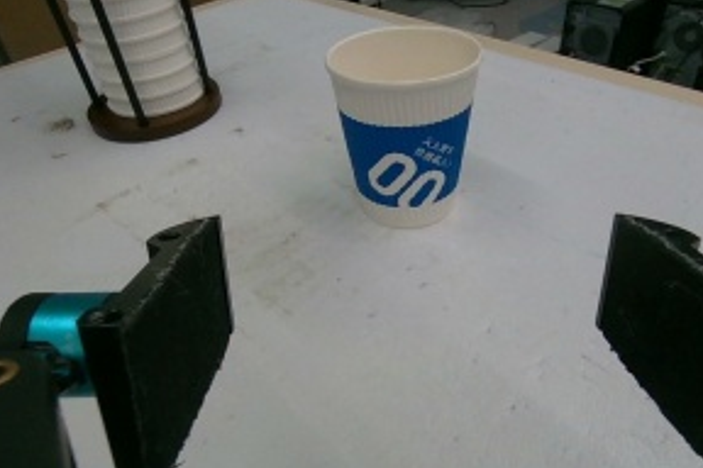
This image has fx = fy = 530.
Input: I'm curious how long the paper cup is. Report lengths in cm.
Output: approximately 10.9 centimetres
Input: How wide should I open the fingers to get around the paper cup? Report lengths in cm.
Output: approximately 6.4 centimetres
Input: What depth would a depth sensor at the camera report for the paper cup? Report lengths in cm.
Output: approximately 25.4 centimetres
